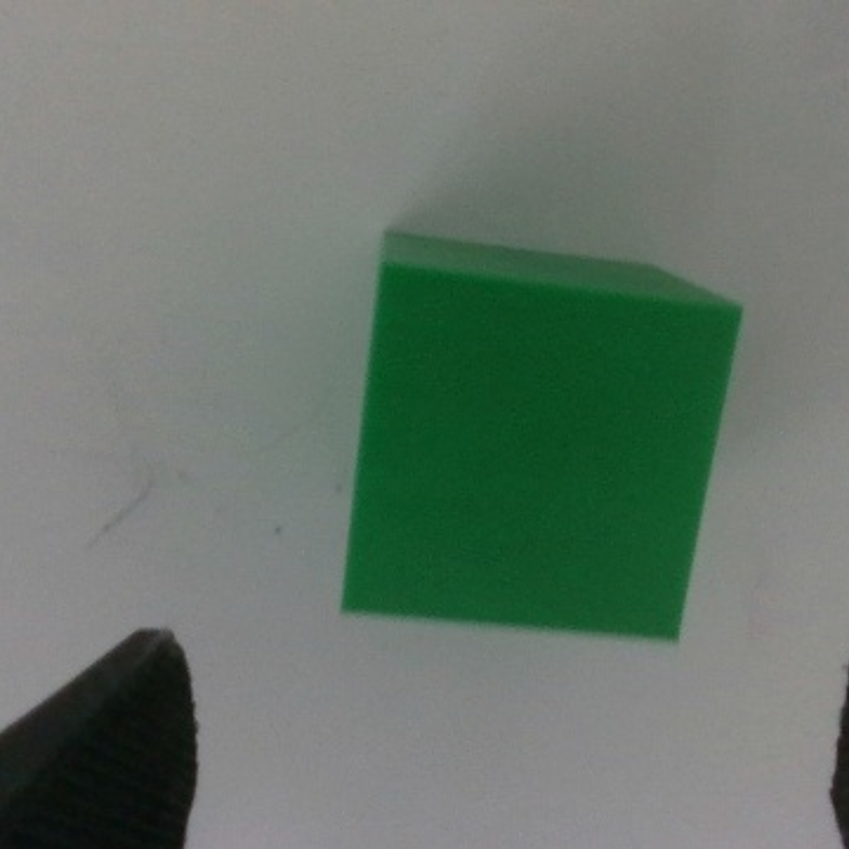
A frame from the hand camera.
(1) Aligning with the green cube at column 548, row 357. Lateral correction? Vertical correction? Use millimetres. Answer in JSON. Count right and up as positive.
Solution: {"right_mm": 6, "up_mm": 32}
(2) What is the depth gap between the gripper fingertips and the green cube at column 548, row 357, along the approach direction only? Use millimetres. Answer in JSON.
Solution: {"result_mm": 35}
